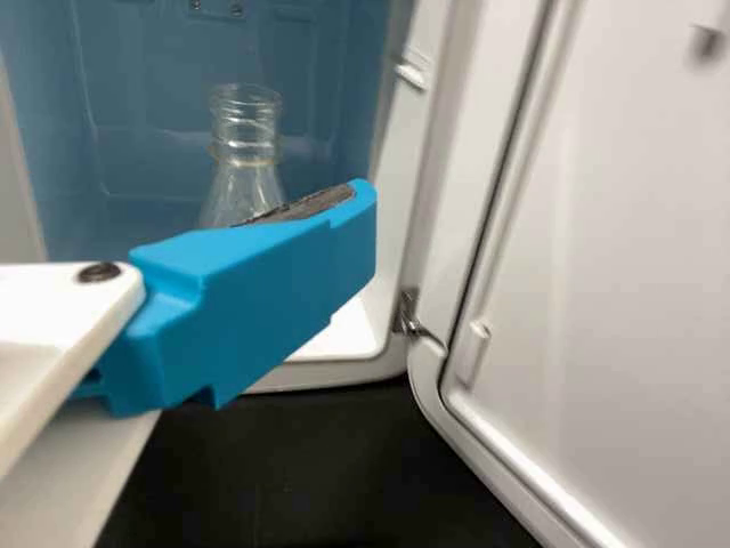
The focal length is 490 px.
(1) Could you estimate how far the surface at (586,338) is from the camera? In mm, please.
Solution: 202 mm
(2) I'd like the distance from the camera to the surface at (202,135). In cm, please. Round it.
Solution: 39 cm
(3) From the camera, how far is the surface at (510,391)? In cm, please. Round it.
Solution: 24 cm
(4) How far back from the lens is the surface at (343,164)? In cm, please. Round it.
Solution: 40 cm
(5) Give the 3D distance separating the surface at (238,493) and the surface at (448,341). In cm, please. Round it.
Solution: 13 cm
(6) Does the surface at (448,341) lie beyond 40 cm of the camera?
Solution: nope
